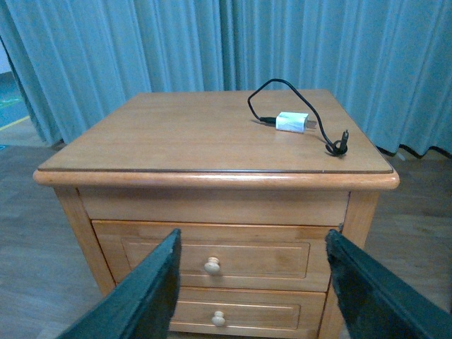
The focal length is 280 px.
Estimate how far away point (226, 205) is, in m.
0.382
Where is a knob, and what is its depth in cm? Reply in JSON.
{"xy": [212, 265], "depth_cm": 42.5}
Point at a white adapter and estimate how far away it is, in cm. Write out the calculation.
Location: (289, 121)
Edges: (276, 119), (306, 123)
Size in pixels = √((306 − 276)² + (123 − 119)²) = 30 px
Physical size ≈ 4.8 cm
Depth = focal length × physical size / size in pixels = 280 × 4.8 / 30 = 44.8 cm
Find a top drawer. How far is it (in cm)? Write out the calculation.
Location: (228, 206)
Edges: (84, 204), (345, 208)
Size in pixels = √((345 − 84)² + (208 − 204)²) = 261 px
Physical size ≈ 36.8 cm
Depth = focal length × physical size / size in pixels = 280 × 36.8 / 261 = 39.5 cm
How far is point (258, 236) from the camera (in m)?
0.406
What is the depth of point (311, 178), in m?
0.341
